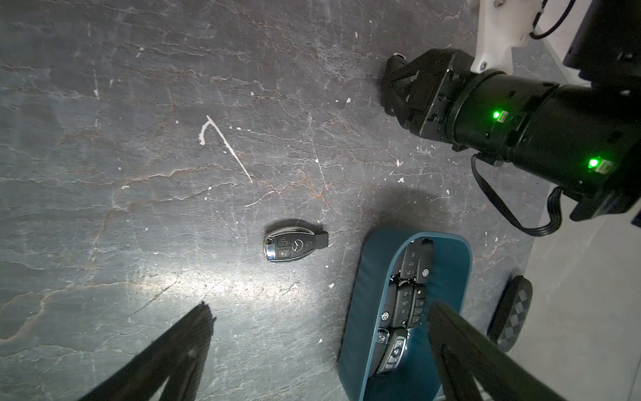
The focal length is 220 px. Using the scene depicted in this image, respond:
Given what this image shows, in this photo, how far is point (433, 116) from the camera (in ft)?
0.635

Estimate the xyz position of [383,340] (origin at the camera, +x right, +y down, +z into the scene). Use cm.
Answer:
(9.5, 20.6, 33.2)

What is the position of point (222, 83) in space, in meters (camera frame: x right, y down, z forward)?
(-0.089, -0.094, 0.206)

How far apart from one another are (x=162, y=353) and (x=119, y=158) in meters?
0.176

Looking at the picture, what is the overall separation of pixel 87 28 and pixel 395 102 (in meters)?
0.270

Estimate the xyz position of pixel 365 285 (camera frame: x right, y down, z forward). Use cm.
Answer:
(5.7, 10.9, 28.0)

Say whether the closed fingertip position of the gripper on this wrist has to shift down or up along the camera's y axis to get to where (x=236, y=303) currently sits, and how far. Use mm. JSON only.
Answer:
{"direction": "down", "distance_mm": 61}

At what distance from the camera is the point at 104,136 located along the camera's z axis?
0.574ft

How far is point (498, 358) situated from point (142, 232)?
0.798 ft

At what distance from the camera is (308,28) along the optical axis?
0.234 meters

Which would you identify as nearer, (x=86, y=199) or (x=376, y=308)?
(x=86, y=199)

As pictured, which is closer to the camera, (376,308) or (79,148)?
(79,148)

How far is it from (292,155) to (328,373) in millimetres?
286

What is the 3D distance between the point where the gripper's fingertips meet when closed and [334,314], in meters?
0.234

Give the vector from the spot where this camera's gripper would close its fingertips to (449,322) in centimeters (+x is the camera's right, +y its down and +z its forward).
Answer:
(4.7, -0.6, -1.3)

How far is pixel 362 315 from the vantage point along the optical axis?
10.79 inches

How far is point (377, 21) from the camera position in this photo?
270 mm

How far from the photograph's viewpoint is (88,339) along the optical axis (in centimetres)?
18.7

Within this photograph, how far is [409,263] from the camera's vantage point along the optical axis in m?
0.329

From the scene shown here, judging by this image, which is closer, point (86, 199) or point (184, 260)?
point (86, 199)

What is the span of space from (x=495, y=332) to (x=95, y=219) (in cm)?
70.6

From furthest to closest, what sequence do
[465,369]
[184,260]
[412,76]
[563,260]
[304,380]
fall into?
[563,260] → [304,380] → [412,76] → [184,260] → [465,369]

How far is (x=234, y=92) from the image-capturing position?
8.32 inches

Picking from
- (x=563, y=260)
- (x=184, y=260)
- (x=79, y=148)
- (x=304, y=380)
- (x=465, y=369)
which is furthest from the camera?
(x=563, y=260)

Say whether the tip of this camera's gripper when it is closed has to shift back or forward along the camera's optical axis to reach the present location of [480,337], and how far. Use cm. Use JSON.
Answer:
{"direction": "back", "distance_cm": 2.3}

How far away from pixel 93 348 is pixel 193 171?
16.1cm

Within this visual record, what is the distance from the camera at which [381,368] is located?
1.110 ft
